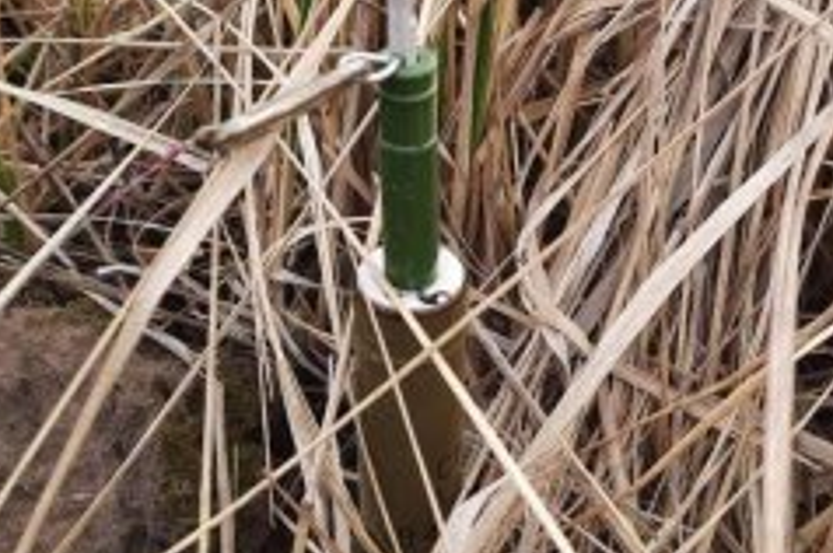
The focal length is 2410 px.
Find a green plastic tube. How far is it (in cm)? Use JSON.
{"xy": [411, 169], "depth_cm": 75.8}
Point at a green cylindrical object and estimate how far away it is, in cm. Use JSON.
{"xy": [411, 411], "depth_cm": 80.5}
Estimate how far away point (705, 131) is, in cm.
90.0
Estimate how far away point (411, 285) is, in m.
0.785
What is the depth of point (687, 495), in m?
0.857
